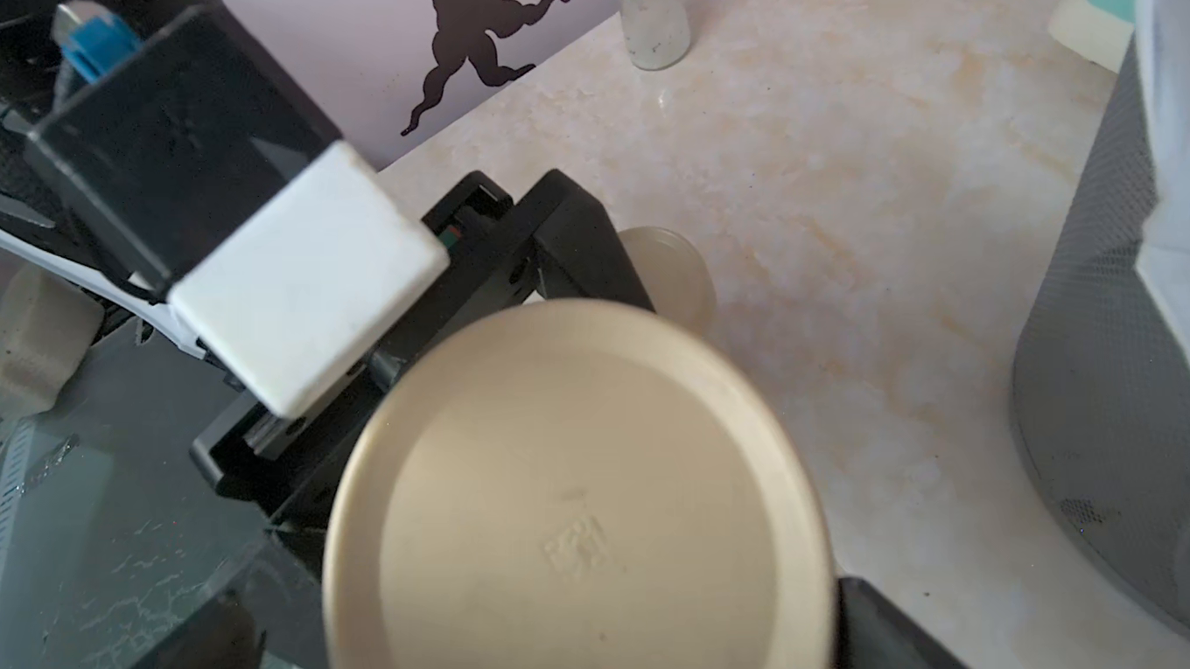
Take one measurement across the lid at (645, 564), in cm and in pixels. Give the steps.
Real span ≈ 8.1 cm
Endpoints: (324, 564), (833, 564)
Span in pixels = 833 - 324 = 509 px
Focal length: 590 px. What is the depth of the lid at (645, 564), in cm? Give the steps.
Depth = focal length × real span / span in pixels = 590 × 8.1 / 509 = 9.4 cm
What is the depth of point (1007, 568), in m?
0.305
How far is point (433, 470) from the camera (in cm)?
10.1
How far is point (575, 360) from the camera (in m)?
0.107
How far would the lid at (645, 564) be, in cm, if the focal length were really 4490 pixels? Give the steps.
Depth = focal length × real span / span in pixels = 4490 × 8.1 / 509 = 71.5 cm
